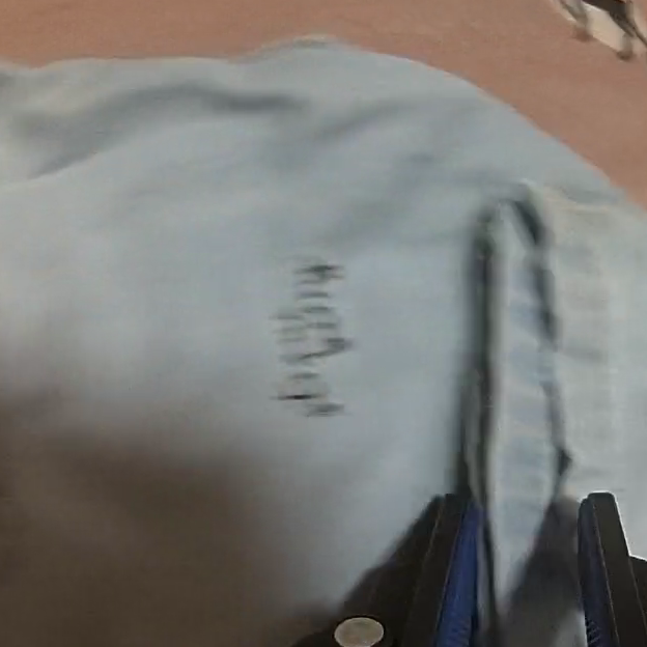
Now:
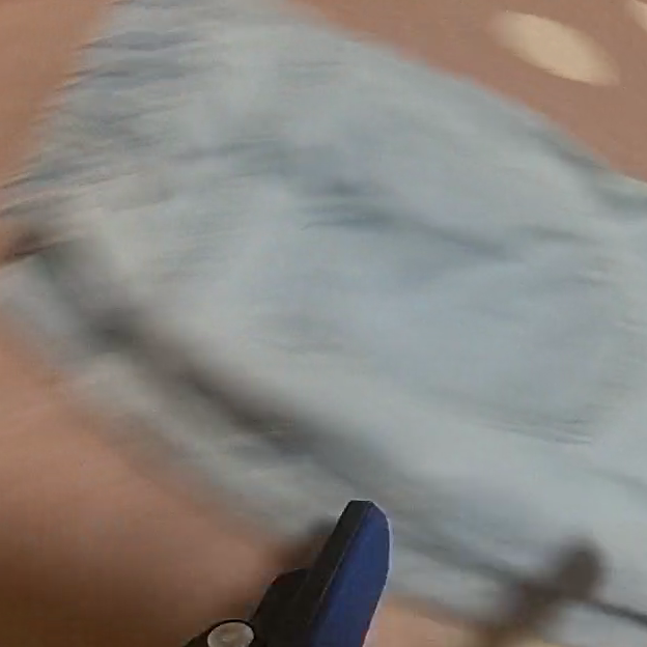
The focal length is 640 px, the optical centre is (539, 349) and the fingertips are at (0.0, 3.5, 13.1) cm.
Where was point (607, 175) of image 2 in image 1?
[42, 82]
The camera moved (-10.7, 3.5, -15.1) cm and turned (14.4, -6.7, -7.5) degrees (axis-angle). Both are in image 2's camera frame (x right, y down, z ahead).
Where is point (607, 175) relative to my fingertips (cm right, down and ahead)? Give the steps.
Match in image 1: (42, 82)
Lens distortion: too large to triangulate
Estimated depth ~ 27.2 cm
Right of the camera ~ 2.9 cm
Down from the camera ~ -7.6 cm
Offset = (right, down, depth) - fingertips = (2.9, -7.6, 27.2) - (0.0, 3.5, 13.1) = (2.9, -11.1, 14.1) cm
Between the fingers? no
